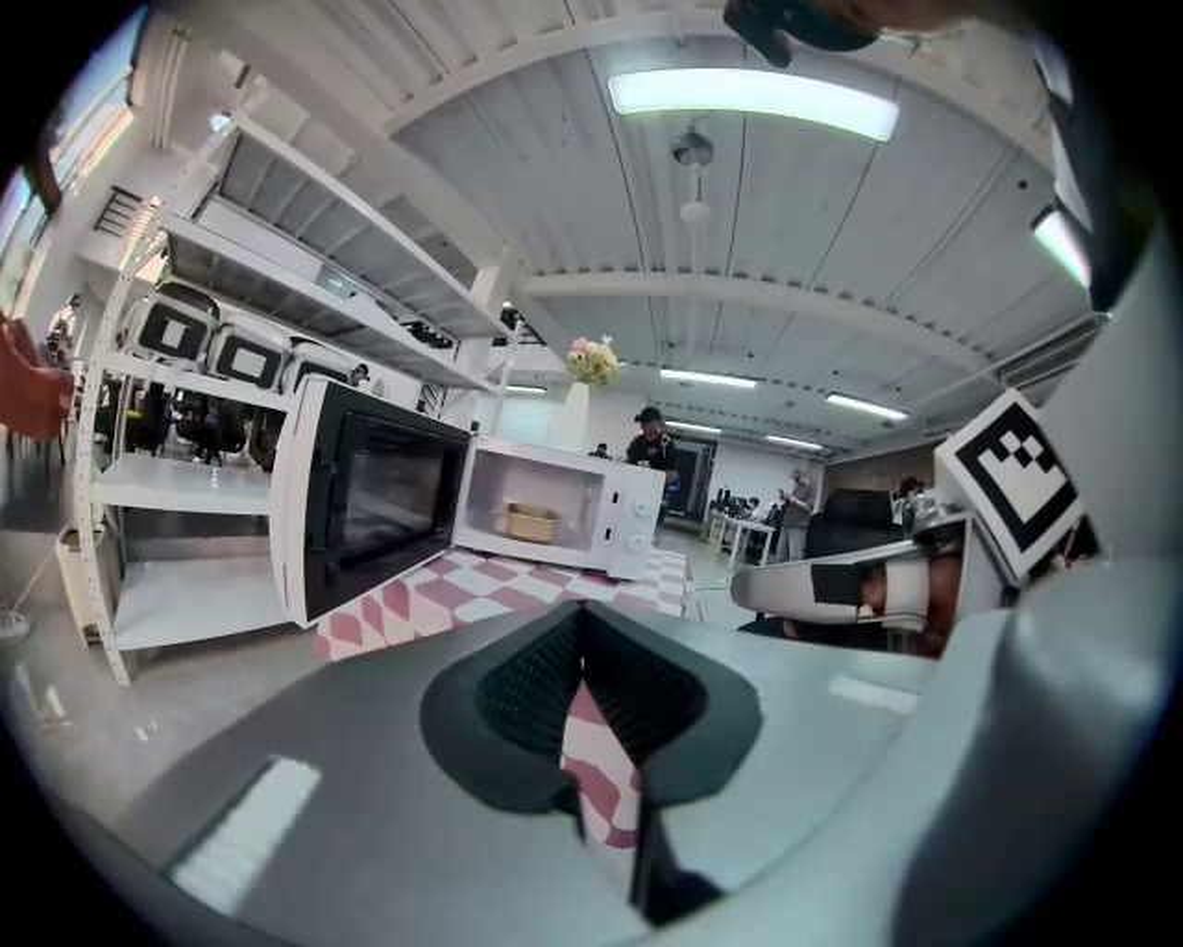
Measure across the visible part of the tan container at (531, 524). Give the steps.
Actual span ≈ 9.6 cm
Edges: (509, 520), (554, 526)
Span in pixels = √((554 - 509)² + (526 - 520)²) = 45 px
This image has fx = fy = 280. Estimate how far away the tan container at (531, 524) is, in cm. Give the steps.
Depth = focal length × actual span / span in pixels = 280 × 9.6 / 45 = 59.7 cm
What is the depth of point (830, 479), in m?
4.152
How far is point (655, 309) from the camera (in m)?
2.722
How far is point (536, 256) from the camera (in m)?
2.272
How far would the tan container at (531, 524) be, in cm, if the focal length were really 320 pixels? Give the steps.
Depth = focal length × actual span / span in pixels = 320 × 9.6 / 45 = 68.3 cm
